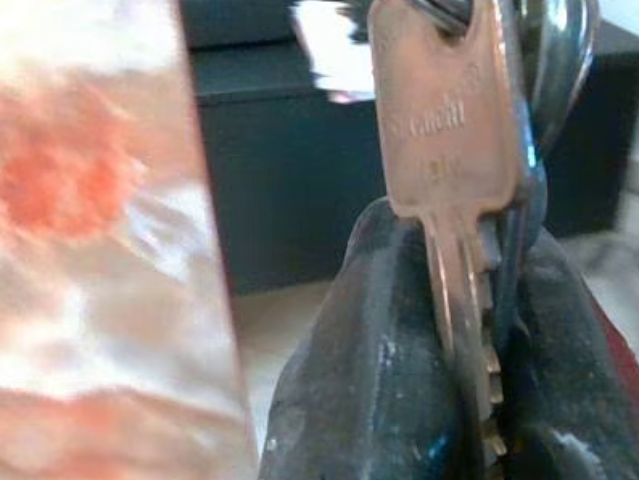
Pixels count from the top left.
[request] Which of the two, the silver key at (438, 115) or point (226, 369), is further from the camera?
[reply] point (226, 369)
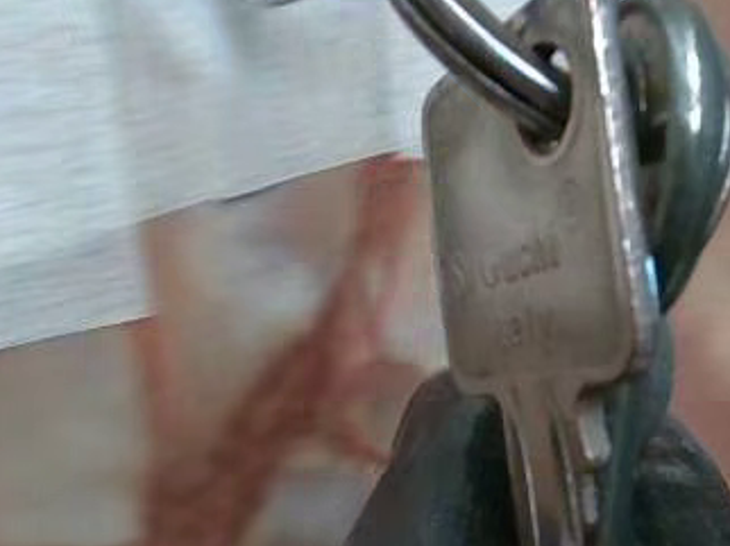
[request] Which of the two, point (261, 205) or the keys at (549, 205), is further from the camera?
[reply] point (261, 205)
